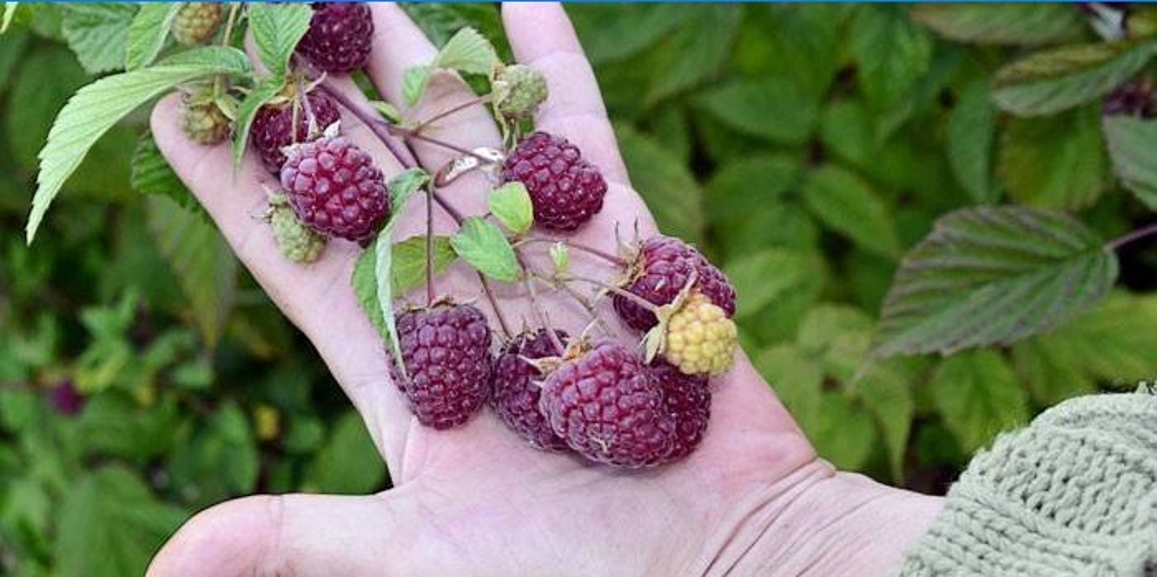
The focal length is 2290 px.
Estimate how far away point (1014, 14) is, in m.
0.579
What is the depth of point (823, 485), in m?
0.471
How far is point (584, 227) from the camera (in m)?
0.500
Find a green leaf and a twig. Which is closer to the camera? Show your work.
Green leaf: pixel (992, 280), depth ≈ 53.8 cm
Twig: pixel (577, 247), depth ≈ 47.4 cm
Comparison: 47.4 < 53.8
Answer: twig
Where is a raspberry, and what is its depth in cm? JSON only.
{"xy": [609, 407], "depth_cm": 43.6}
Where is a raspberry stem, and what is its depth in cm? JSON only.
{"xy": [409, 164], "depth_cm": 50.1}
